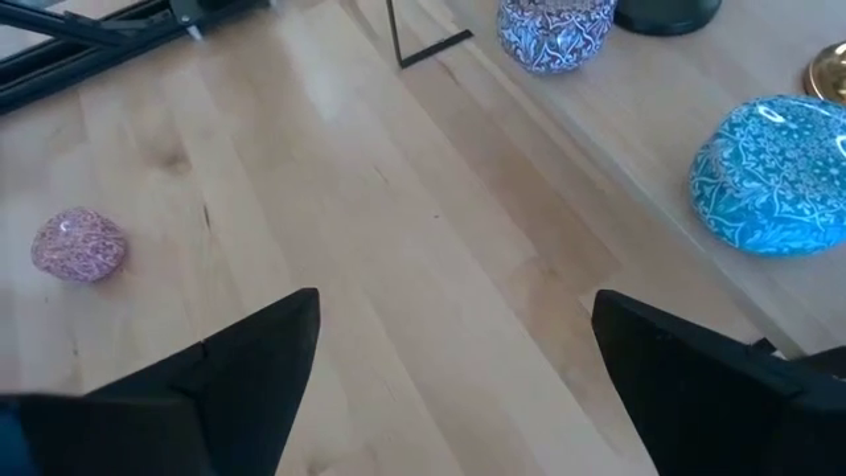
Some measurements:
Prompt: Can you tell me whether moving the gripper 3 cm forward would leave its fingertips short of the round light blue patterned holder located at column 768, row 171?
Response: Yes

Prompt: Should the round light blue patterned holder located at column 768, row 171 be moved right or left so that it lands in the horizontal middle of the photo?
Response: left

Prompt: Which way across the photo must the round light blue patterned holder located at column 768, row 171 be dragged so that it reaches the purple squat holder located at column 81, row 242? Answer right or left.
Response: left

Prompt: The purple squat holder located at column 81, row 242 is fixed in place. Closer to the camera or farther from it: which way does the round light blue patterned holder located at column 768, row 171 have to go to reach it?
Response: farther

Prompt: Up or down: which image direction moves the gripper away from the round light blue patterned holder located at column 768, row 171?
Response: down

